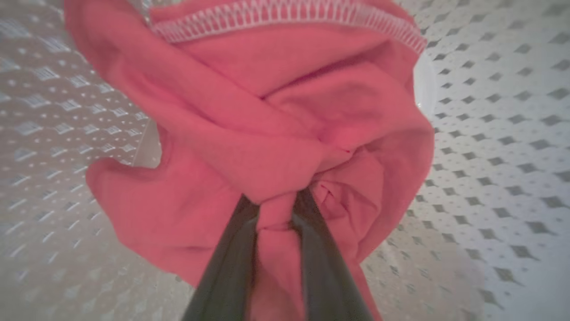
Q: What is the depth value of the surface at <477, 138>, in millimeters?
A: Estimated at 132 millimeters.
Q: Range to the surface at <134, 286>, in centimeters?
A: 16 centimeters or so.
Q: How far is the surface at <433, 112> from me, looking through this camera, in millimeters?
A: I'd say 158 millimeters.
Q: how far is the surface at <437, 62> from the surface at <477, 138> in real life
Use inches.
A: 2 inches
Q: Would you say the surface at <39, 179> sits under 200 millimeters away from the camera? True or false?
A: True
